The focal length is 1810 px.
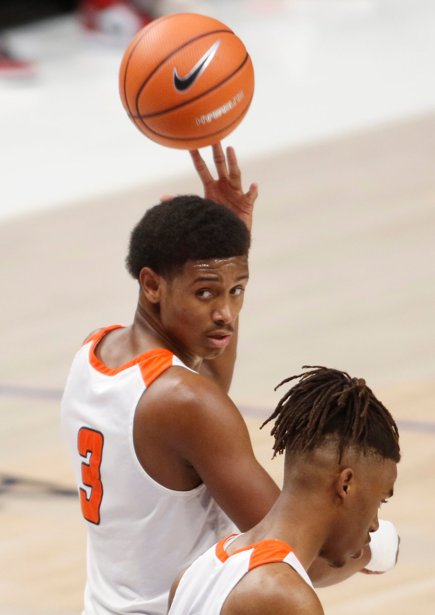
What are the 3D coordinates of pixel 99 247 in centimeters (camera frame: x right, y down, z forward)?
(-98, -50, 1498)

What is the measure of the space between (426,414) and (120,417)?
5.63 m

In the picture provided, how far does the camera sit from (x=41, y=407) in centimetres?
1110

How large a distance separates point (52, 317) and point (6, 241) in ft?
8.79

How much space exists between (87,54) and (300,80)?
3.29 metres

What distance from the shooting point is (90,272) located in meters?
14.2

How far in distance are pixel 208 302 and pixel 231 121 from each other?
6.19 feet

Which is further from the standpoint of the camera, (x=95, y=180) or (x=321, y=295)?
(x=95, y=180)

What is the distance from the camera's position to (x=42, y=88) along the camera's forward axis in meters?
21.2

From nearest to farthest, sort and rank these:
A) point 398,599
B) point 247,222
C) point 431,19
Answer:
point 247,222 → point 398,599 → point 431,19

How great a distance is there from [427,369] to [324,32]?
12476 mm

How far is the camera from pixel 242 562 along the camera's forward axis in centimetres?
366

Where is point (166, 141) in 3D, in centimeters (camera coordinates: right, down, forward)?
(-19, -60, 659)

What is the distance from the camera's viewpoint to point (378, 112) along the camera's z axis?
1845cm

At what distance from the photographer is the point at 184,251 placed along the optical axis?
15.7 feet

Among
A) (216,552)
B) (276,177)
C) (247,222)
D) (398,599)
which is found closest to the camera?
(216,552)

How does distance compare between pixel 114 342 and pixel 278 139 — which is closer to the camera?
pixel 114 342

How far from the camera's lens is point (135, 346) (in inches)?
192

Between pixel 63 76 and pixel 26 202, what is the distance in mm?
5407

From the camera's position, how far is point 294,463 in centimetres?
387

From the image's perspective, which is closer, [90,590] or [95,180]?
[90,590]

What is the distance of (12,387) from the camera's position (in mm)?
11562

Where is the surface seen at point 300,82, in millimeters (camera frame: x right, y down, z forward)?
(941, -2534, 20437)
